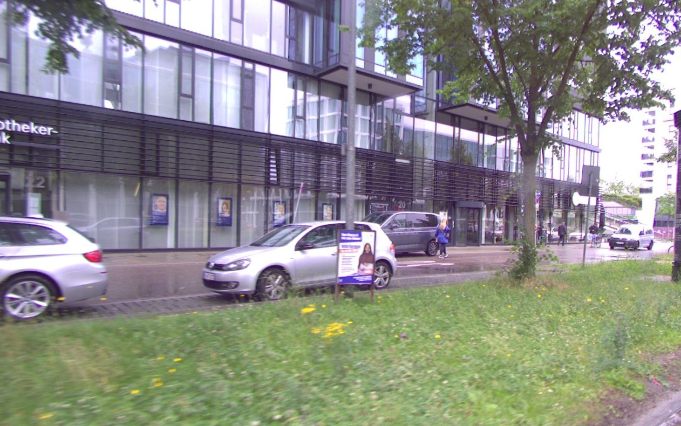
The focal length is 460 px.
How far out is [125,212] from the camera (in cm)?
1783

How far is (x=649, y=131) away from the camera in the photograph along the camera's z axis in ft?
251

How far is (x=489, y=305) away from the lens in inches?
278

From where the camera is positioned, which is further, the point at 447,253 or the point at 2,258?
the point at 447,253

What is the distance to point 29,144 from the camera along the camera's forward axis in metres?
15.5

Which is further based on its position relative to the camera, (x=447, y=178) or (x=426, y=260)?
(x=447, y=178)

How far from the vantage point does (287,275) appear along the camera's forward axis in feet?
24.1

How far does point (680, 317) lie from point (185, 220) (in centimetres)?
1727

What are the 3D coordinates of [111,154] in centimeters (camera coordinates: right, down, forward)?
(-830, -202, 1751)

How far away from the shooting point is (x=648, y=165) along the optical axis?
76.6 m

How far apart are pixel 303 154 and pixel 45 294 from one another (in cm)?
1646

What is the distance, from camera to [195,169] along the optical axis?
19.4m

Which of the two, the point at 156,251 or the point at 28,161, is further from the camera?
the point at 156,251

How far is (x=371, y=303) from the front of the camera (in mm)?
7550

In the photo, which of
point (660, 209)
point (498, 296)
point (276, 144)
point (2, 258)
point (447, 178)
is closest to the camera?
point (2, 258)

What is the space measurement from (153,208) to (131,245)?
155 centimetres

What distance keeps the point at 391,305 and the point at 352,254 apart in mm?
1038

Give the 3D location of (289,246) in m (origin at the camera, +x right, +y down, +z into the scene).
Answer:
(-0.93, 0.60, 8.57)

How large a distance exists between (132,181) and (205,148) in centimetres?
311

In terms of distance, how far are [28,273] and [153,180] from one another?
12.5 m

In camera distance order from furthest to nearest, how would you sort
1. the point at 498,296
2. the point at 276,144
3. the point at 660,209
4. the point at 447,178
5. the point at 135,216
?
1. the point at 660,209
2. the point at 447,178
3. the point at 276,144
4. the point at 135,216
5. the point at 498,296

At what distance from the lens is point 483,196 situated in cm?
3037

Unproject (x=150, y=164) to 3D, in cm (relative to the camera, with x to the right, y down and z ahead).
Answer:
(-725, -176, 1830)
